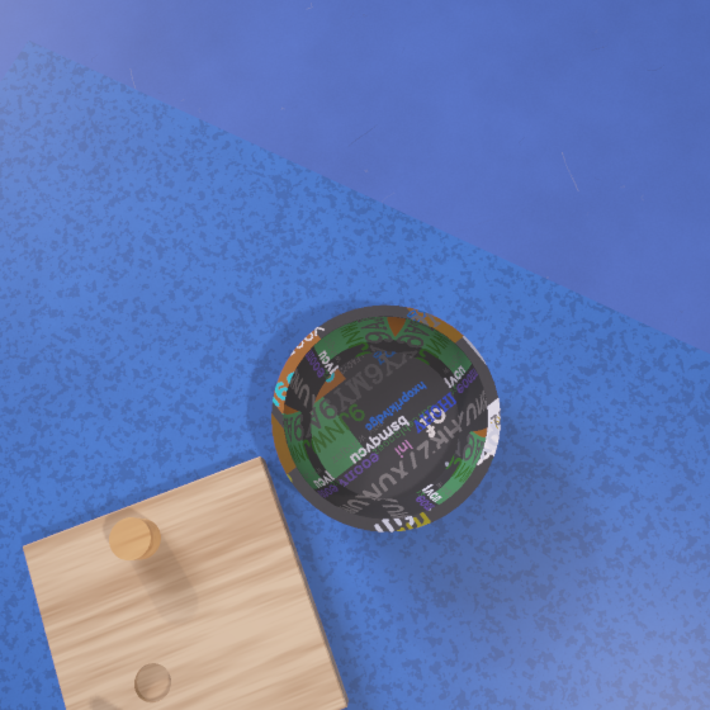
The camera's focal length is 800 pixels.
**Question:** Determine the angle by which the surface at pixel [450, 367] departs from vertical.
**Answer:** 28 deg

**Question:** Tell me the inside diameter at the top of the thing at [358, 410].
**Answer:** 6.9 cm

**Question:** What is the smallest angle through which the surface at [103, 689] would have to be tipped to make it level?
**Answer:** 0 deg

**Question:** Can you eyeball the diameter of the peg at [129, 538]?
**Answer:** 1.4 cm

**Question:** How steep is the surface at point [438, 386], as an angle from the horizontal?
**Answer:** 1 deg

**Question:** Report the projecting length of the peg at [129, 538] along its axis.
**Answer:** 1.3 cm

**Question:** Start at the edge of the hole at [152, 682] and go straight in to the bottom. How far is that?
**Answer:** 0.3 cm

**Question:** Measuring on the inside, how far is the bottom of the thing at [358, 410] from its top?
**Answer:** 2.1 cm

